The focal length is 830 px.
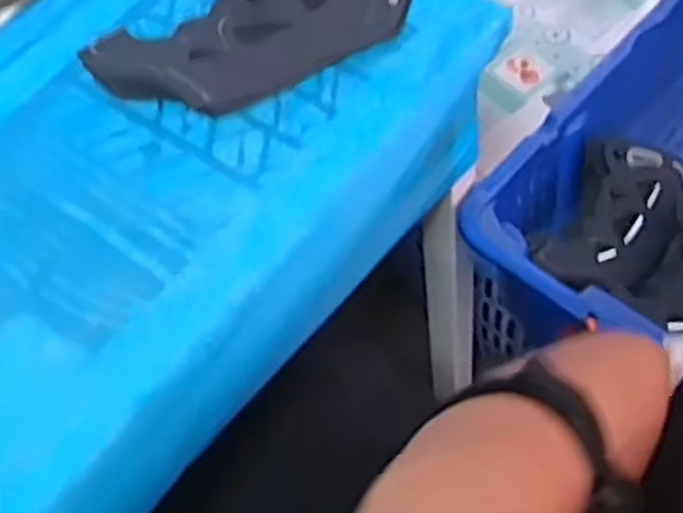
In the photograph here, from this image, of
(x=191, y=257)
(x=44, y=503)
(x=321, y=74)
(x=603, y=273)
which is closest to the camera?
(x=44, y=503)

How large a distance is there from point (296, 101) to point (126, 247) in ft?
0.476

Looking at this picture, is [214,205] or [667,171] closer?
[214,205]

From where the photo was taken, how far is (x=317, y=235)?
1.687 feet

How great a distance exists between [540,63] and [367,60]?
1.971ft

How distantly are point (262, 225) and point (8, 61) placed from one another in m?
0.249

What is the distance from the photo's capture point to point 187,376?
47.0cm

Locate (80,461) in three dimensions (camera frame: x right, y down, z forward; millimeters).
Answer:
(-128, 99, 448)

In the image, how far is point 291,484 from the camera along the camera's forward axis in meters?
0.732

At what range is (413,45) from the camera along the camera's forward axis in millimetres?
574

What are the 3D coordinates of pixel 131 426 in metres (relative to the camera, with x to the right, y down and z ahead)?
(-0.106, 0.085, 0.458)

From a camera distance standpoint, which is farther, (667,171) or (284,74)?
(667,171)

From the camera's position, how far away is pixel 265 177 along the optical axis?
52.8 centimetres

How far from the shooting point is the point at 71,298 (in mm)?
495

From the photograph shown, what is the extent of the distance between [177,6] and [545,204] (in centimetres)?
44.3

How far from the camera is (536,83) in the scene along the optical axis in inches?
42.66

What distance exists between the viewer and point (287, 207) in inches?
20.13

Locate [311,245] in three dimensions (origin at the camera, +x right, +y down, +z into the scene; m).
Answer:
(-0.017, -0.008, 0.513)

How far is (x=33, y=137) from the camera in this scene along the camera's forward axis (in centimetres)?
57.1

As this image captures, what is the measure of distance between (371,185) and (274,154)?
0.066m

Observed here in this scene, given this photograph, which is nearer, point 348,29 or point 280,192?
point 280,192

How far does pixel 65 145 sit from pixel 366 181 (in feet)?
0.660

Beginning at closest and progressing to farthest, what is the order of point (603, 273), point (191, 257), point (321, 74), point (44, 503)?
point (44, 503)
point (191, 257)
point (321, 74)
point (603, 273)
